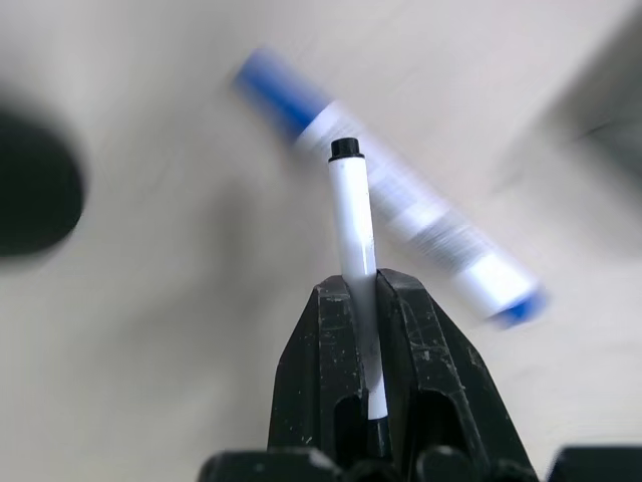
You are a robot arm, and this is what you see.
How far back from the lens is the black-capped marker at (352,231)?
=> Approx. 97 millimeters.
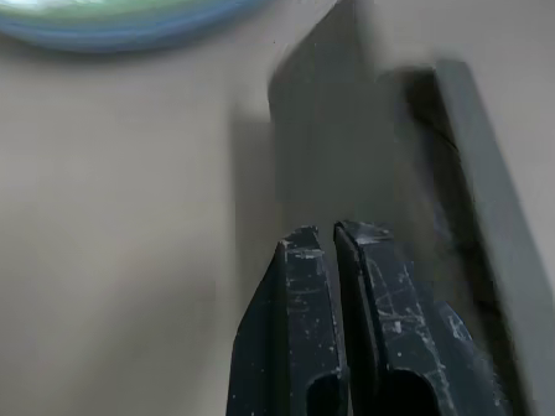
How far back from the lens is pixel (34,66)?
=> Approx. 196 millimeters.
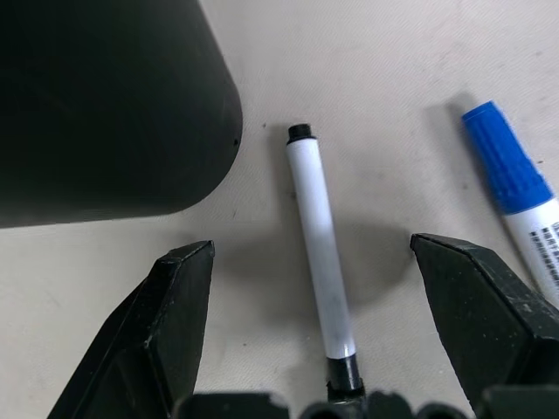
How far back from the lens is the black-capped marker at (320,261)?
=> Approx. 109 millimeters.
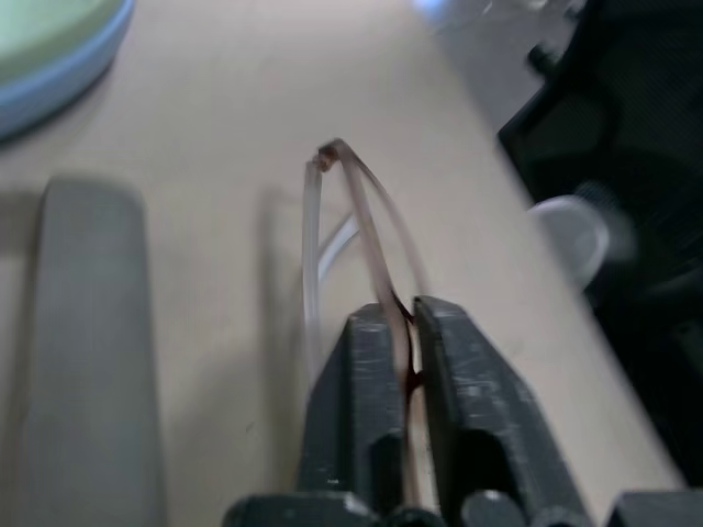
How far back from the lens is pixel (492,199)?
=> Approx. 175 millimeters.
